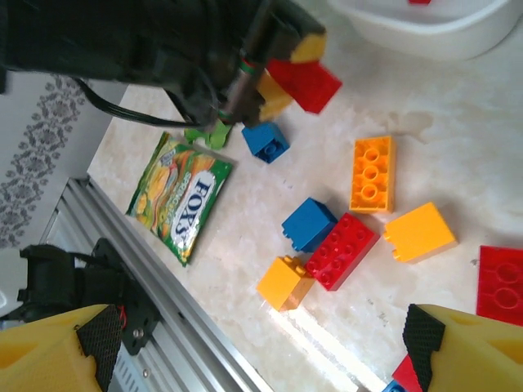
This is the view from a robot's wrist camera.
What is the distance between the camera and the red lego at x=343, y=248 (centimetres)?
It's 27.1 cm away.

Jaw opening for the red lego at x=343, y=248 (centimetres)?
It's about 3.4 cm across.

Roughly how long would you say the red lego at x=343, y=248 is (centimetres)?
About 6.3 cm.

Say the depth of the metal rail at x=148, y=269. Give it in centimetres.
The camera is 46.5 cm from the metal rail at x=148, y=269.

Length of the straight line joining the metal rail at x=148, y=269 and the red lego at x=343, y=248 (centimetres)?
~30.9 cm

